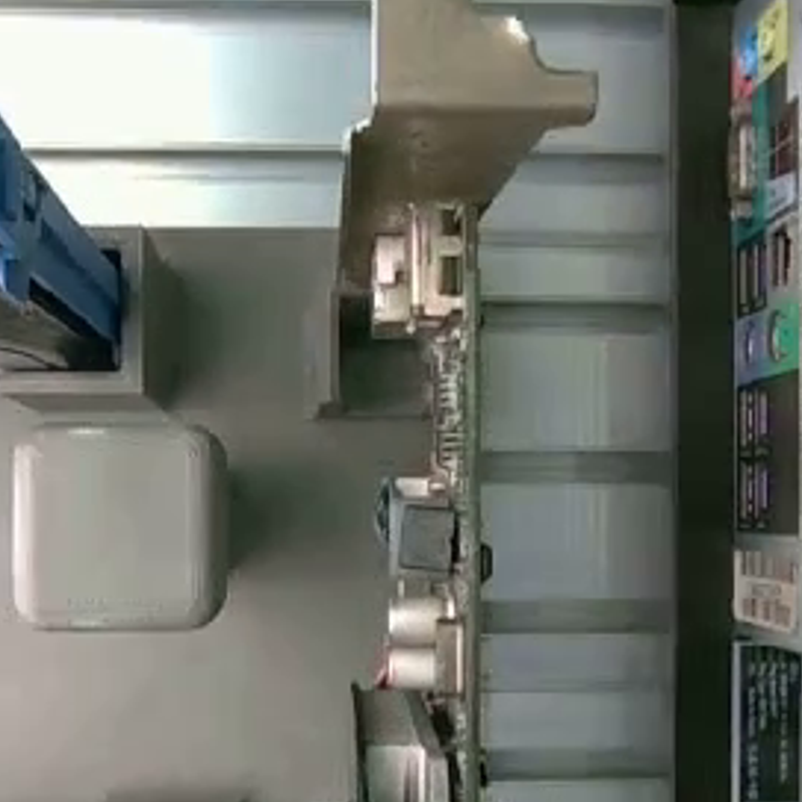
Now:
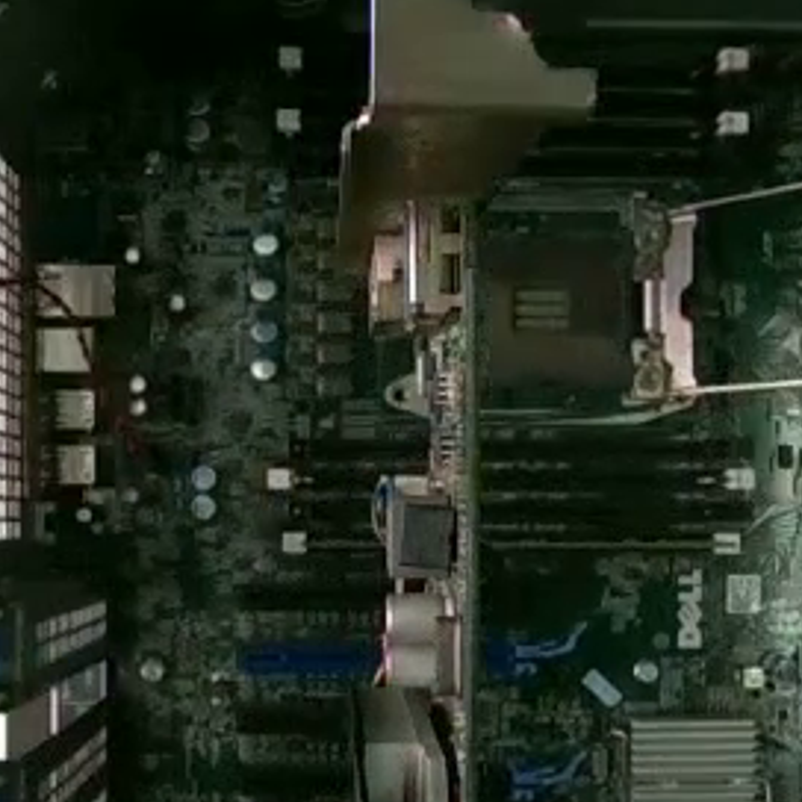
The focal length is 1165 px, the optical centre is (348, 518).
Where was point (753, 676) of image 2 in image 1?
out of view
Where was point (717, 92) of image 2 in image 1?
out of view
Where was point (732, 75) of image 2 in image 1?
out of view
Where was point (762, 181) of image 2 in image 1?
out of view
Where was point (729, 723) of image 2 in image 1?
out of view
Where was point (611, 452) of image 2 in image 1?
out of view
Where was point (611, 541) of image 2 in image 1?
out of view
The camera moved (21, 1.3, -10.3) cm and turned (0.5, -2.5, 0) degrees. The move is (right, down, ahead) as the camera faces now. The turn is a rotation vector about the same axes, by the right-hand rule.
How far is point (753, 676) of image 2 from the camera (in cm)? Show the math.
Same point in image 1: out of view, so can't triangulate
Depth by eye ≈ 38.5 cm
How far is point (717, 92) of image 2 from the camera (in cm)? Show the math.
Same point in image 1: out of view, so can't triangulate
Depth by eye ≈ 37.6 cm
